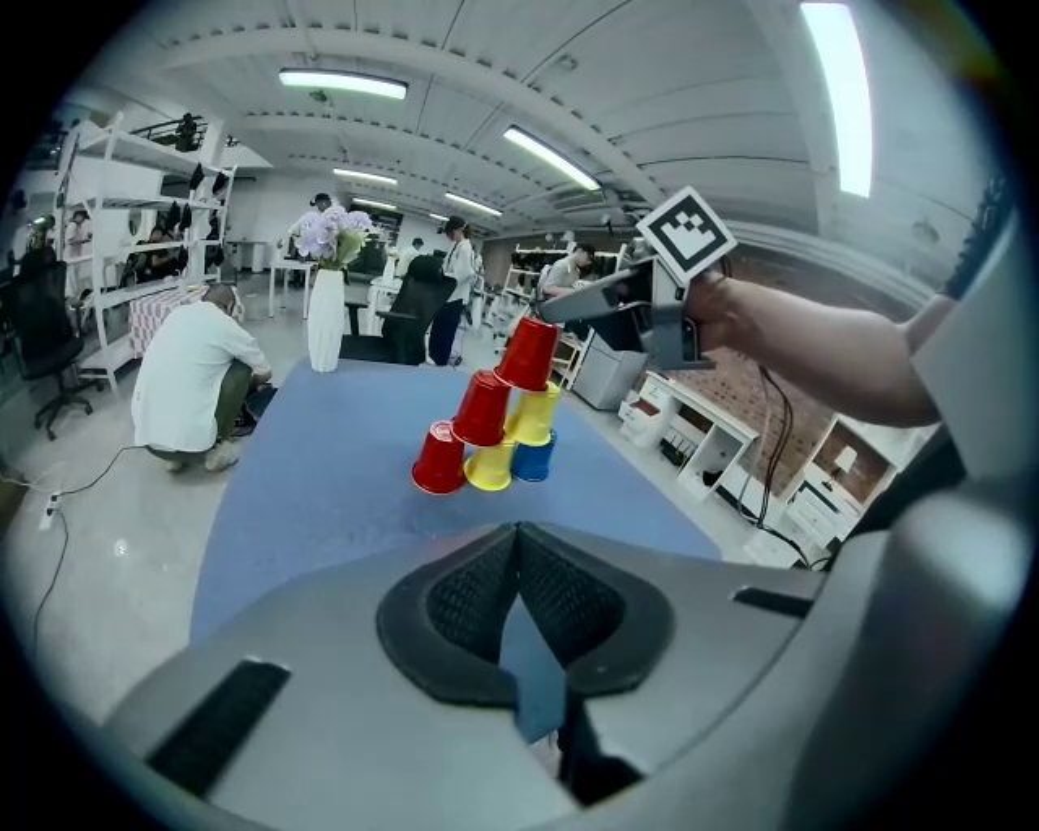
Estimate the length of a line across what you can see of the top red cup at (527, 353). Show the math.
Actual size ≈ 5.4 cm
Edges: (508, 346), (551, 362)
Size in pixels = √((551 − 508)² + (362 − 346)²) = 46 px
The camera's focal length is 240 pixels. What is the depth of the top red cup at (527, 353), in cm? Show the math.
Depth = focal length × actual size ÷ size in pixels = 240 × 5.4 ÷ 46 = 28.2 cm
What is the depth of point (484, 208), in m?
4.262
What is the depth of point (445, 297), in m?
1.485
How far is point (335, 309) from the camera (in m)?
0.407
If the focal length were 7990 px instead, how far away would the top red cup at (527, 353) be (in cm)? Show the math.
Depth = focal length × actual size ÷ size in pixels = 7990 × 5.4 ÷ 46 = 938.0 cm
